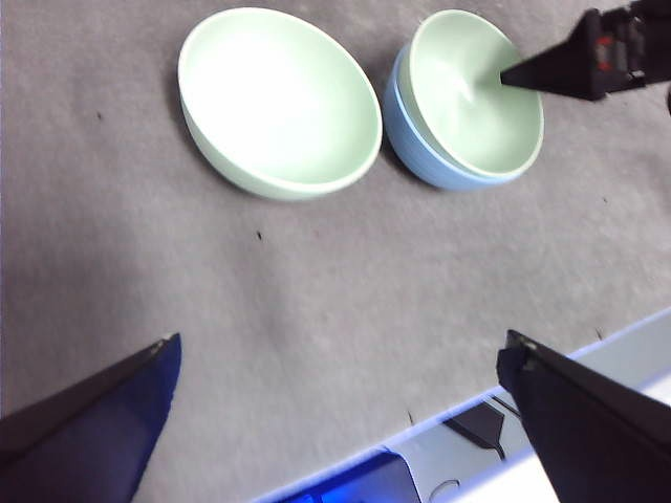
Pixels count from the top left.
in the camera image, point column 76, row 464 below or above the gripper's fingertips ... below
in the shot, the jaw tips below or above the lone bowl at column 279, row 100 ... below
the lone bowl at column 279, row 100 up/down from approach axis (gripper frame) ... up by 53 millimeters
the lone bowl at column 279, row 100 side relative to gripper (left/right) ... left
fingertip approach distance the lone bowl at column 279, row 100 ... 265 millimeters
